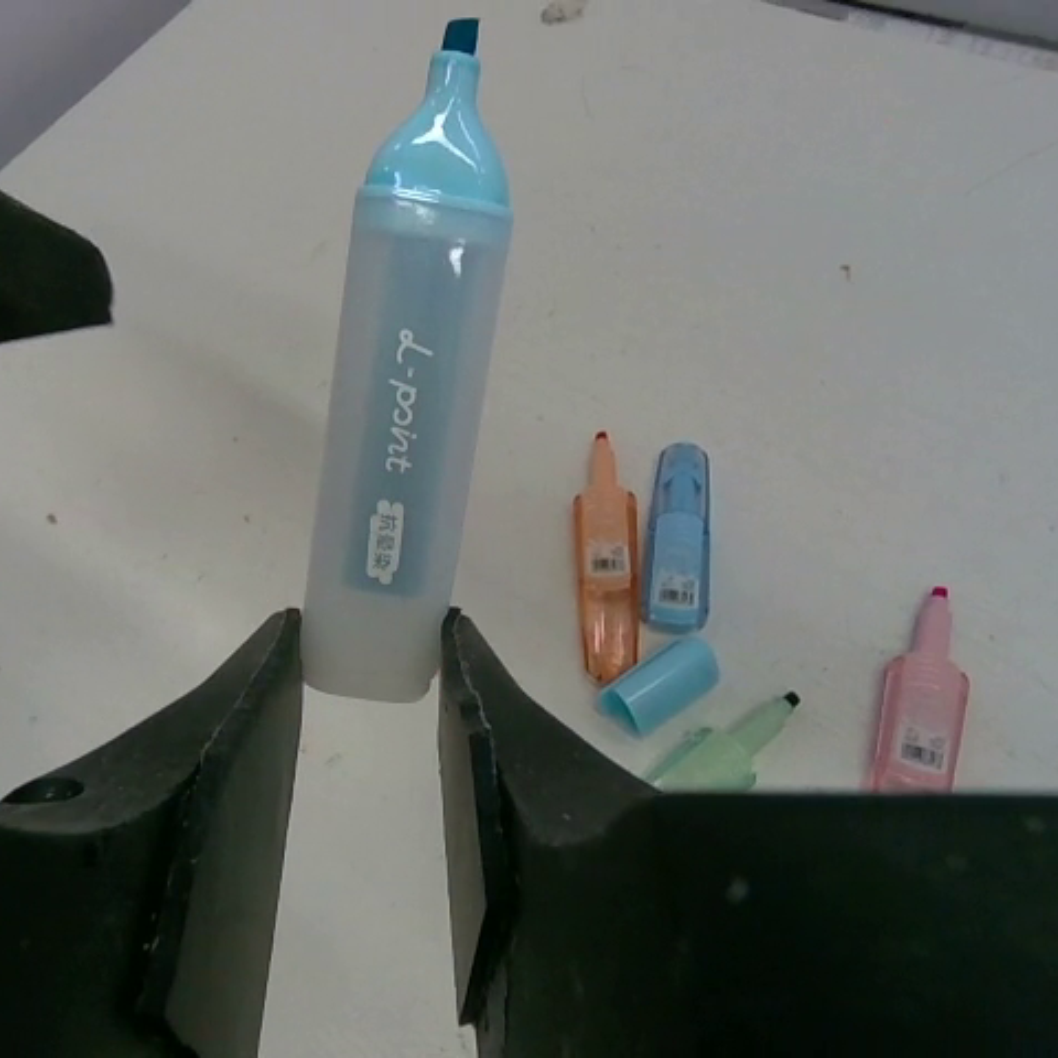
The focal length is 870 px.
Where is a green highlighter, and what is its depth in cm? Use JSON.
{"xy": [713, 759], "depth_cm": 31.2}
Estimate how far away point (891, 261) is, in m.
0.408
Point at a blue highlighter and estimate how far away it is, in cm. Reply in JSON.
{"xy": [679, 519], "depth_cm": 35.6}
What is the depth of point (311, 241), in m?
0.490
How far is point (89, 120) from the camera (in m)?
0.587
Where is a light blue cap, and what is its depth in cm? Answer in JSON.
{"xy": [679, 673], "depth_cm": 32.2}
